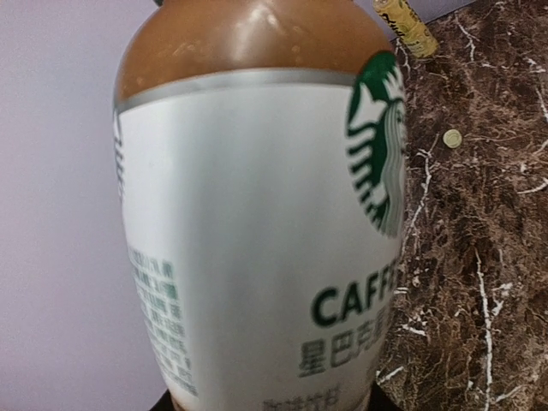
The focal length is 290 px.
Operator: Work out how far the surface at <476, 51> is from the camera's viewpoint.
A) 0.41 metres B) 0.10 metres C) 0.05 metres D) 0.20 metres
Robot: A
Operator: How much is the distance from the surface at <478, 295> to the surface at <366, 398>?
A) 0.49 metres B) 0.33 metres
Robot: B
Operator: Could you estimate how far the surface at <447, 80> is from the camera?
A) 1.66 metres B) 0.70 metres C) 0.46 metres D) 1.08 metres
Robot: C
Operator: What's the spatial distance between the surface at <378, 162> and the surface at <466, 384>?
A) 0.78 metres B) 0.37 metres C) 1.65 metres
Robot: B
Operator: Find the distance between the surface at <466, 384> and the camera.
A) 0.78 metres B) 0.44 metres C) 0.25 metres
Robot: C
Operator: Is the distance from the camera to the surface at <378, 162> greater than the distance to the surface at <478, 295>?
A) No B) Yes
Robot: A
